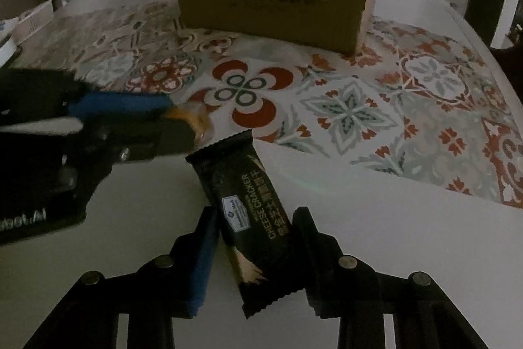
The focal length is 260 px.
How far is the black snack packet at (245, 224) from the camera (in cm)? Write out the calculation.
Physical size ≈ 3.1 cm
Opposite edges: (222, 233), (284, 210)
Size in pixels = √((284 − 222)² + (233 − 210)²) = 66 px
Distance = focal length × physical size / size in pixels = 260 × 3.1 / 66 = 12.2 cm
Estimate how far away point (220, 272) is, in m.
0.118
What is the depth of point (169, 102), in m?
0.141
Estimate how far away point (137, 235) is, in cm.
13.2
